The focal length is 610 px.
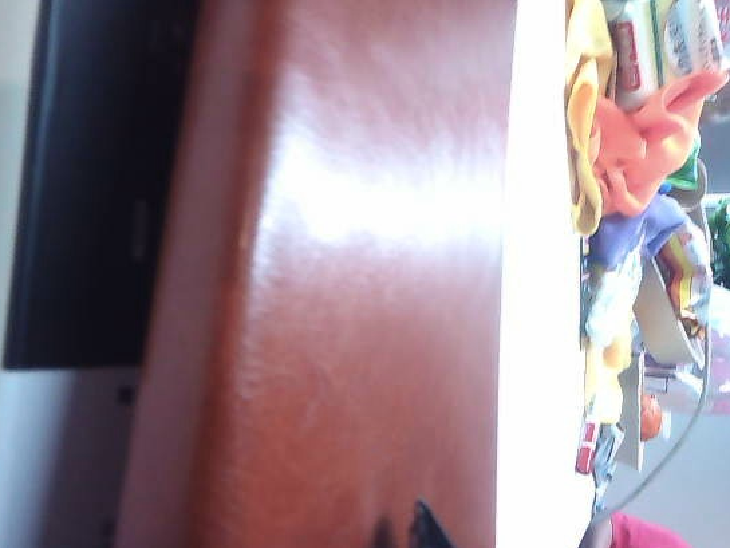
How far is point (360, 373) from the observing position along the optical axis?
0.353ft

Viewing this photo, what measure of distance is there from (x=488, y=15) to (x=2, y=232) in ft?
0.509

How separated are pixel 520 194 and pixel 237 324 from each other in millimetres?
384

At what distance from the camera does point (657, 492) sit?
3.264 meters

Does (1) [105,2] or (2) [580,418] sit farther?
(2) [580,418]

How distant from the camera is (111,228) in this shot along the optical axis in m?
0.091

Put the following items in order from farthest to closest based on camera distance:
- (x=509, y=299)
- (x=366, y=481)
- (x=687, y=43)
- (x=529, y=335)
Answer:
(x=687, y=43)
(x=529, y=335)
(x=509, y=299)
(x=366, y=481)

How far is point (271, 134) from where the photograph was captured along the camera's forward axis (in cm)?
8.7

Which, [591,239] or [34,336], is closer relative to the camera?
[34,336]

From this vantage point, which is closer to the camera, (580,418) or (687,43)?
(687,43)

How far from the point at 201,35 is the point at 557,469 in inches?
23.42

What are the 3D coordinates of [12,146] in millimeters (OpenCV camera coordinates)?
(-49, -18, 84)

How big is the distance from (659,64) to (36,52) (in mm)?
686

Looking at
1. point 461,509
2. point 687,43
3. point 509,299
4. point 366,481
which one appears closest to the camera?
point 366,481

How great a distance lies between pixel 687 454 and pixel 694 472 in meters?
0.092

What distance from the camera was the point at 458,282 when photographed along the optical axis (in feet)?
0.513

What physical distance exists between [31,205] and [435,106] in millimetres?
93

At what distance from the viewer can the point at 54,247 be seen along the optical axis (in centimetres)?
8.4

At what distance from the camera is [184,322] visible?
8.0cm

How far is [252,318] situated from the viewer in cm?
8.2

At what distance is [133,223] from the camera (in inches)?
3.74

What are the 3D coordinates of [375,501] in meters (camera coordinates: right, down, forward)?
(0.002, 0.042, 0.111)

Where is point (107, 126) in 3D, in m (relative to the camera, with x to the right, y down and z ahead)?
(-0.038, -0.022, 0.091)
